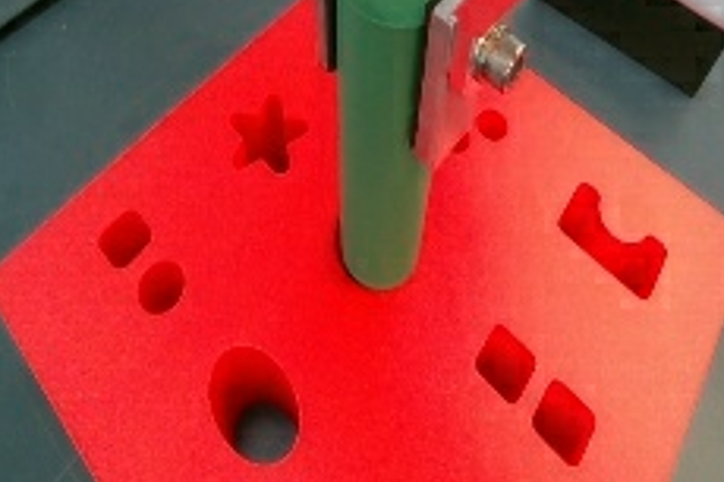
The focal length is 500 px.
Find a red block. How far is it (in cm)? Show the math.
Location: (520, 411)
Edge pixels: (45, 227), (681, 439)
Span in pixels = √((681 − 45)² + (439 − 227)²) = 670 px
Physical span ≈ 25.4 cm
Depth = focal length × physical span ÷ span in pixels = 500 × 25.4 ÷ 670 = 19.0 cm
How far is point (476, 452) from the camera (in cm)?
17.0
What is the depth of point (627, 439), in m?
0.17
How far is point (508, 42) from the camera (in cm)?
11.2
